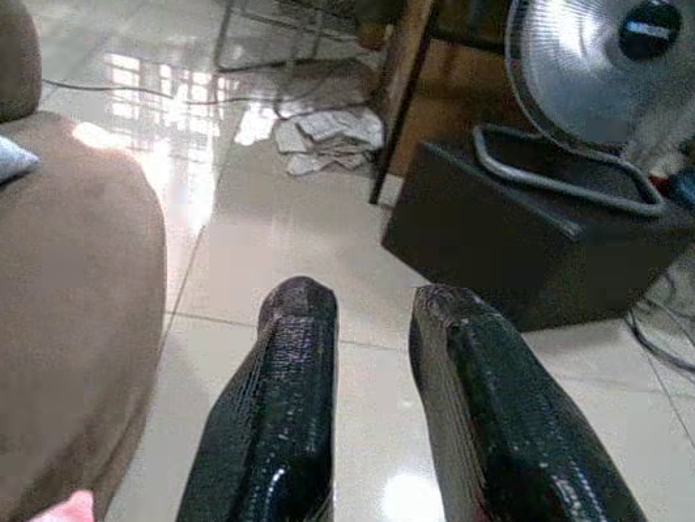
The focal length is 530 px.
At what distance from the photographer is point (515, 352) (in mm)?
70

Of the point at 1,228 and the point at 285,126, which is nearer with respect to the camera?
the point at 1,228

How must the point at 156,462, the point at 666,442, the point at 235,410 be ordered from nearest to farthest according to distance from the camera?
the point at 235,410 < the point at 156,462 < the point at 666,442

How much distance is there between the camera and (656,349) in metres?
1.200

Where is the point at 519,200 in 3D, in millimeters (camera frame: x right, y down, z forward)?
(317, -111, 994)

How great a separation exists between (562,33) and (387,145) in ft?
1.563

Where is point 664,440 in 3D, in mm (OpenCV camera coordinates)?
(601, 340, 1024)

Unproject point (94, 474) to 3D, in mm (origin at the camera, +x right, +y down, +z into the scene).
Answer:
(-285, 239, 589)

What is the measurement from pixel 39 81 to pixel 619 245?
3.405 feet

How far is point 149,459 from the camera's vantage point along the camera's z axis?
0.796 meters

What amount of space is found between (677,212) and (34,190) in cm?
112.9

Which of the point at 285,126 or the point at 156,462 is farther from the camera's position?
the point at 285,126

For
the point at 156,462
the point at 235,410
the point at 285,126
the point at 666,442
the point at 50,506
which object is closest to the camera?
the point at 235,410

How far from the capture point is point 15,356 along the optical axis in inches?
18.93

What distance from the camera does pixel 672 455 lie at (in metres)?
1.003

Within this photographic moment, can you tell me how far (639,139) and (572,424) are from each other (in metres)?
1.072

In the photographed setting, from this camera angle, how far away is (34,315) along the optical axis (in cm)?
51.2

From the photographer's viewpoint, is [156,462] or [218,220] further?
[218,220]

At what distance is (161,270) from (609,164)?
0.964 meters

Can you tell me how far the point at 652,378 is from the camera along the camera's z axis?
113.6cm

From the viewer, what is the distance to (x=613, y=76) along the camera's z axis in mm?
935

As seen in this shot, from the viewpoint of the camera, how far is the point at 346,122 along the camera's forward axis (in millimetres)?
1480

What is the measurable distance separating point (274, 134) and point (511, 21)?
758 millimetres
